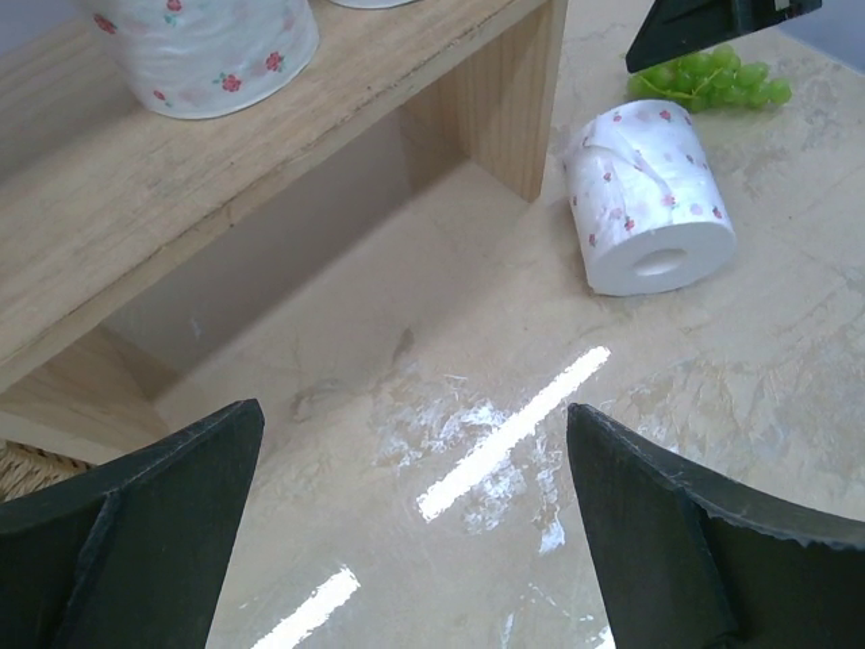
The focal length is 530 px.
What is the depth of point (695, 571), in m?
0.077
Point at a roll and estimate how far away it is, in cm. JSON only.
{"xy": [656, 233], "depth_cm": 37.1}
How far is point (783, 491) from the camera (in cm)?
37.6
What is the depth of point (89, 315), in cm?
23.8
